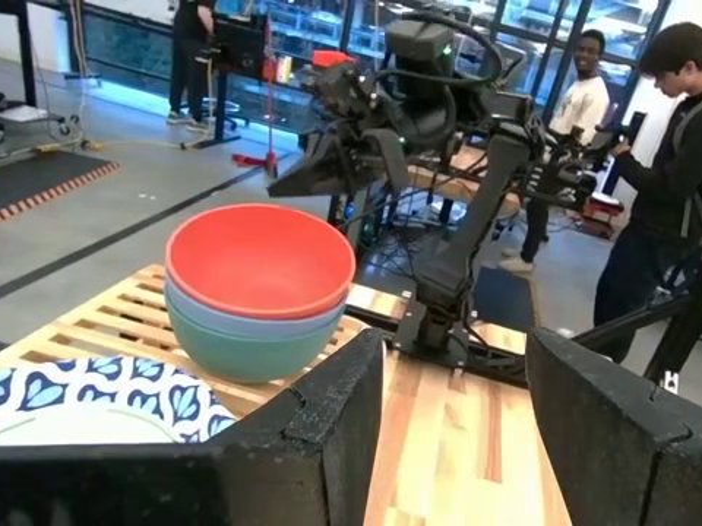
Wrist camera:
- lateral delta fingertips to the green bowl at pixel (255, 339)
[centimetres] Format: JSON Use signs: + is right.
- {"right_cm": -12.8}
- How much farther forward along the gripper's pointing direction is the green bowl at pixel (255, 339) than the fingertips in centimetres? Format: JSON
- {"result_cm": 21.6}
